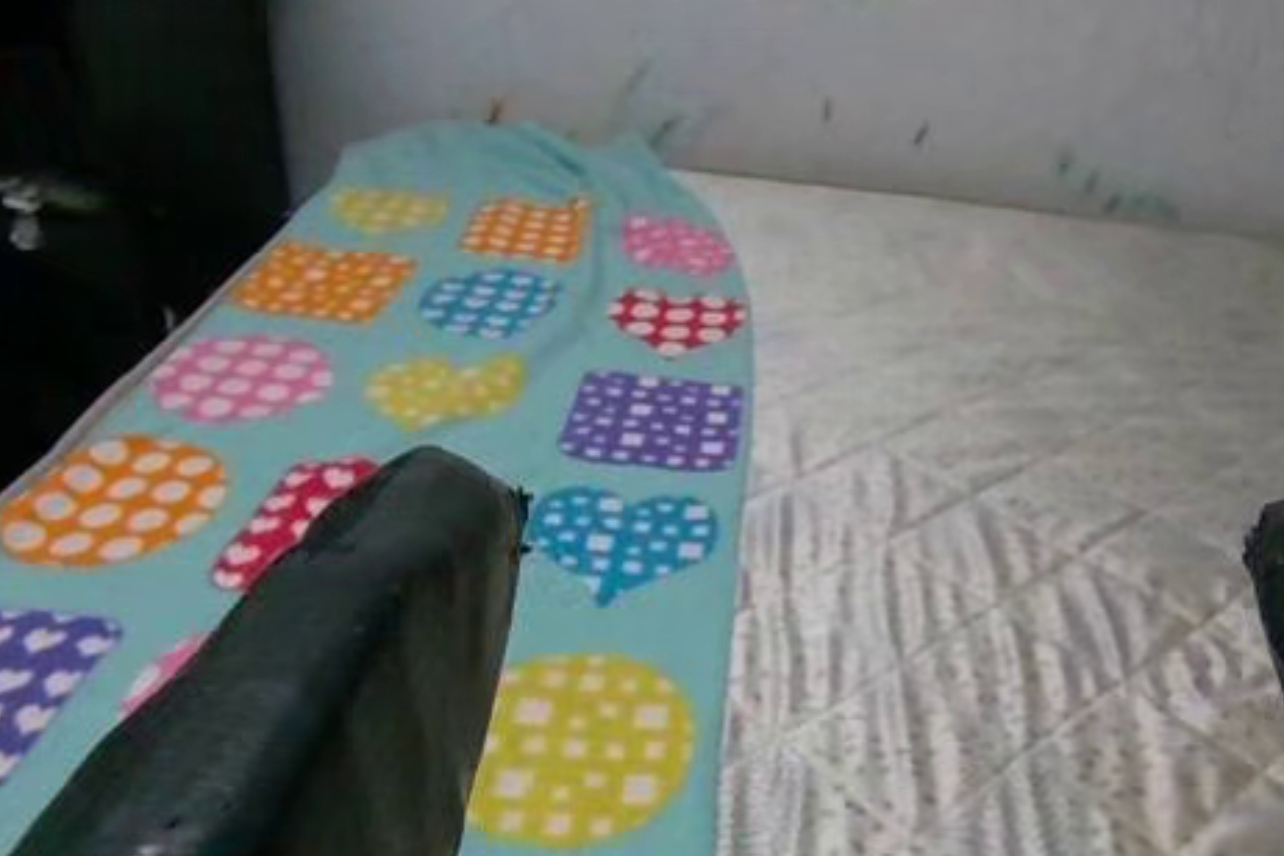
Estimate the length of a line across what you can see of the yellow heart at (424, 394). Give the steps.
Actual size ≈ 11.3 cm
Opposite edges: (368, 396), (520, 391)
Size in pixels = √((520 - 368)² + (396 - 391)²) = 152 px
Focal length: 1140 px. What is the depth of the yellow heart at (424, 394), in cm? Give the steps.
Distance from the camera = focal length × actual size / size in pixels = 1140 × 11.3 / 152 = 84.8 cm
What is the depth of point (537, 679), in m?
0.630
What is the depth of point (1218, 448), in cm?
93.5
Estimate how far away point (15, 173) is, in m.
1.064
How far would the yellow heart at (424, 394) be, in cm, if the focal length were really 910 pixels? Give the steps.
Distance from the camera = focal length × actual size / size in pixels = 910 × 11.3 / 152 = 67.7 cm
